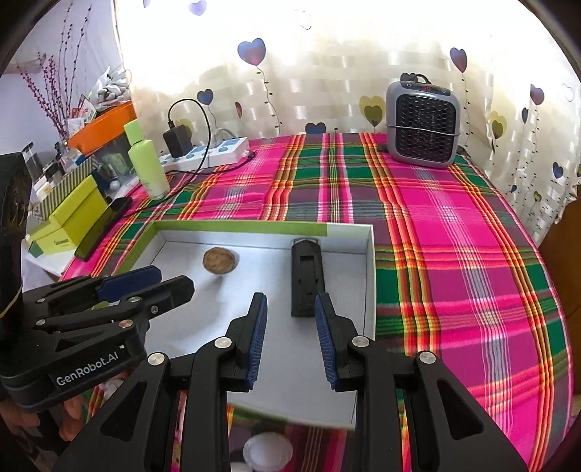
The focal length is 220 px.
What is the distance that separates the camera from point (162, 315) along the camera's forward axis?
179 millimetres

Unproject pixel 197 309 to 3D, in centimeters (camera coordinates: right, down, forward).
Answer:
(-8.1, 5.8, 18.0)

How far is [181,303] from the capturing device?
13.1 centimetres

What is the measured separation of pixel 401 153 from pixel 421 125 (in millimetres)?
56

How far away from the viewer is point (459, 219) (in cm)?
20.3

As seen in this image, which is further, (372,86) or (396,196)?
(372,86)

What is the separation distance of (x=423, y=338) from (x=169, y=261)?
0.843ft

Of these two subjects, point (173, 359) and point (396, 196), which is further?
point (396, 196)

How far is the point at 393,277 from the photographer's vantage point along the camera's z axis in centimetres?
17.2

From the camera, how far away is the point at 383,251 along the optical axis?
0.192 metres

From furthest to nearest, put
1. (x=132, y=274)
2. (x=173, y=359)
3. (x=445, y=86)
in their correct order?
1. (x=445, y=86)
2. (x=132, y=274)
3. (x=173, y=359)

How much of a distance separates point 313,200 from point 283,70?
0.324m

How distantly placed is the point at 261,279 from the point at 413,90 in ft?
1.013

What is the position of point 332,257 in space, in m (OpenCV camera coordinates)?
(0.038, 0.013, 0.195)

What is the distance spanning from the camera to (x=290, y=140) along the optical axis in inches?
16.60

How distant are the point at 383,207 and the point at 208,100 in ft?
1.618

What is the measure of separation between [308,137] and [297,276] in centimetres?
35.7

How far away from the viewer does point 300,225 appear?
186 millimetres

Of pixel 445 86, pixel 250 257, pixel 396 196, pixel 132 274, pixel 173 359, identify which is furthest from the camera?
pixel 445 86

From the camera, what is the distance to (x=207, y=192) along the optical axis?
31.6 cm

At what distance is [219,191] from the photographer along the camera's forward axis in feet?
1.018

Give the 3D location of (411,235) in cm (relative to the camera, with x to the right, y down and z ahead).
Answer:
(12.3, -0.8, 19.9)

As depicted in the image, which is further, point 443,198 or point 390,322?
point 443,198
